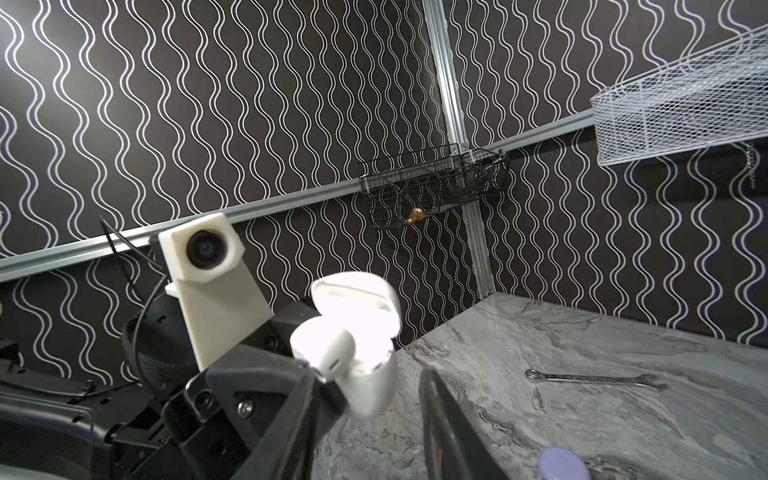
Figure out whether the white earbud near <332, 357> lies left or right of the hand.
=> The lateral correction needed for the white earbud near <332, 357> is to the left.
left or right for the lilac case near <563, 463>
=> To line up with the lilac case near <563, 463>, the gripper must shift right.
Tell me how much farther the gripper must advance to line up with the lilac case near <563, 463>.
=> Along the tool axis, the lilac case near <563, 463> sits beyond the tool tip by 100 millimeters.
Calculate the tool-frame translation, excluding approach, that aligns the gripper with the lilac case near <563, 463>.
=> To line the gripper up with the lilac case near <563, 463> in its own frame, it should move 225 millimeters right and 273 millimeters down.
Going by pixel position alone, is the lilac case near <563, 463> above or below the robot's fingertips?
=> The lilac case near <563, 463> appears below the robot's fingertips in the picture.
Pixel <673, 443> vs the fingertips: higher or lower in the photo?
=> In the photo, pixel <673, 443> appears lower than the fingertips.
